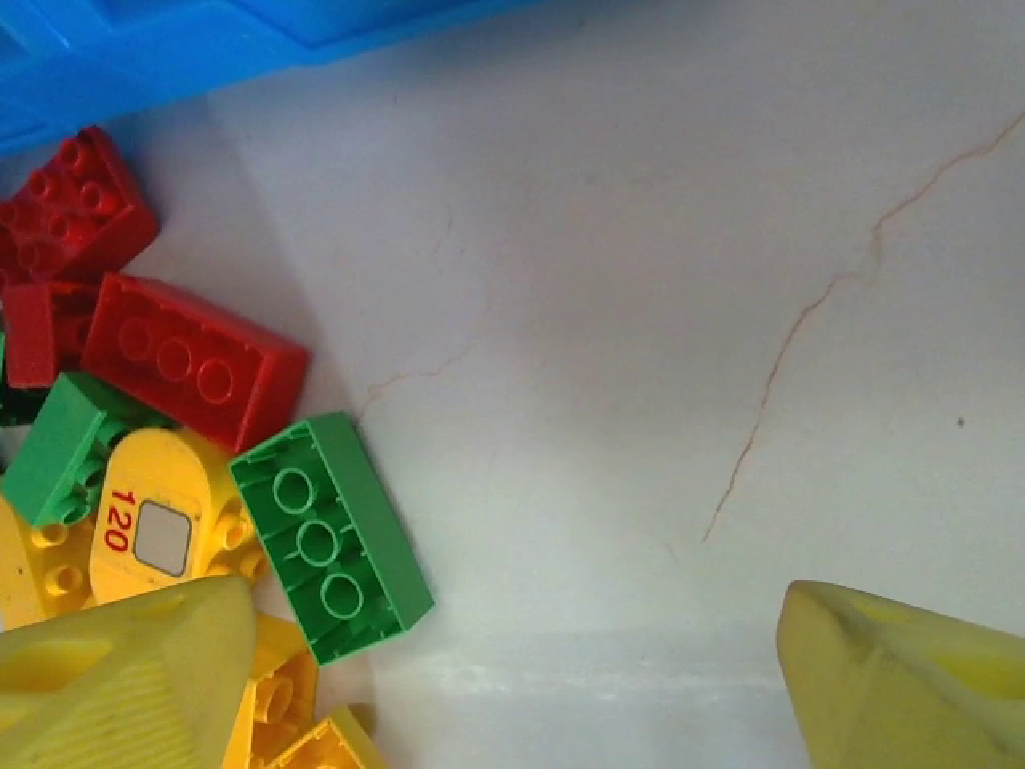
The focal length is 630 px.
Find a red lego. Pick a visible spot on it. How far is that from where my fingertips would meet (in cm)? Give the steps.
Where the fingertips would meet: at (518, 609), depth ≈ 9.4 cm
Red lego: at (221, 375), depth ≈ 18.0 cm
Forward = object depth − fingertip depth = 18.0 − 9.4 = 8.6 cm
Right of the fingertips ≈ -8.4 cm
Down from the fingertips ≈ -3.6 cm
Distance = √(forward² + right² + down²) = √(8.6² + (-8.4)² + (-3.6)²) = 12.5 cm
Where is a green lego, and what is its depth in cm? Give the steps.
Pixel: (332, 537)
Edge pixels: (285, 430), (380, 641)
Size in the image = √((380 − 285)² + (641 − 430)²) = 231 px
Physical size ≈ 6.3 cm
Depth = focal length × physical size ÷ size in the image = 630 × 6.3 ÷ 231 = 17.2 cm
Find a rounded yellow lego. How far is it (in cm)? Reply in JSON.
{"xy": [172, 521], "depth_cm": 17.5}
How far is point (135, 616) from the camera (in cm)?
7.7
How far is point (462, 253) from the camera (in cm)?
17.9
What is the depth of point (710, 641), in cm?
16.4
